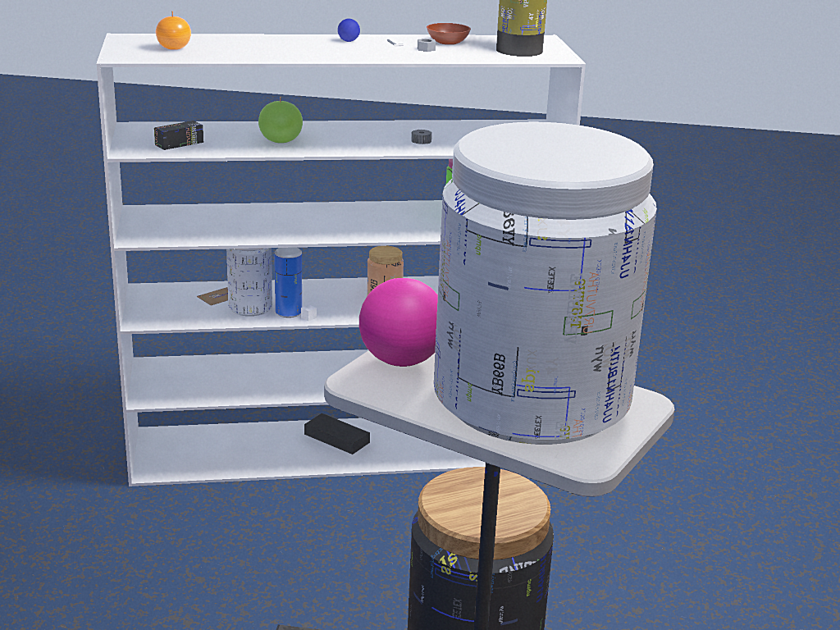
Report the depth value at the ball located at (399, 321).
Roughly 0.54 m
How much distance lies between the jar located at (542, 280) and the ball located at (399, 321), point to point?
Roughly 0.09 m
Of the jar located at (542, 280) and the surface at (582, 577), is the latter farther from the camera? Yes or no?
Yes
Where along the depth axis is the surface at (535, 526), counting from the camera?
Roughly 0.71 m
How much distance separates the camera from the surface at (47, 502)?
Roughly 2.45 m
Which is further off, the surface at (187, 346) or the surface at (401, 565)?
The surface at (187, 346)
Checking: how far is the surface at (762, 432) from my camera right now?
Roughly 2.80 m
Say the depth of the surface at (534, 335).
Roughly 0.48 m
